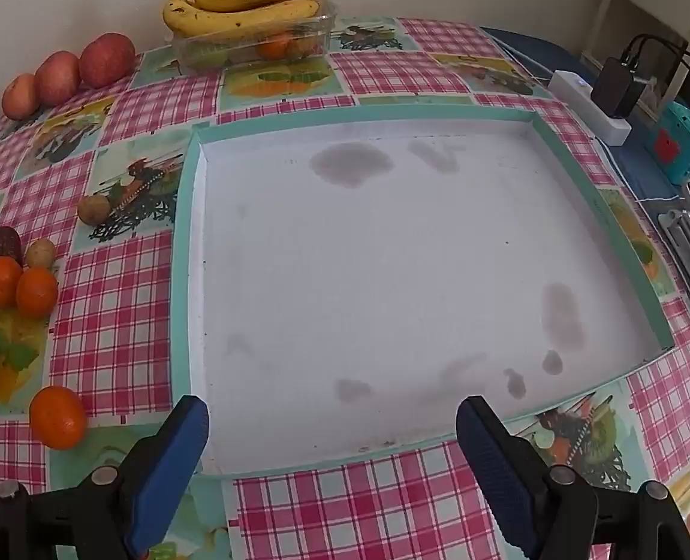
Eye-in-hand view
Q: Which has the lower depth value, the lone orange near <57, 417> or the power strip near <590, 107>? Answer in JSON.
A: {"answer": "lone orange"}
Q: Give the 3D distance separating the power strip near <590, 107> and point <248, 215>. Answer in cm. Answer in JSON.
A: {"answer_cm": 39.6}
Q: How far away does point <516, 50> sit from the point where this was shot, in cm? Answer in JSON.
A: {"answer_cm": 43.2}
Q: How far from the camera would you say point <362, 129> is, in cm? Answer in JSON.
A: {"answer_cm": 27.3}
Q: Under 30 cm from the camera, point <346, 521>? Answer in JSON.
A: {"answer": true}
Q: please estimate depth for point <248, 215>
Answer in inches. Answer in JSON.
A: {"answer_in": 9.3}
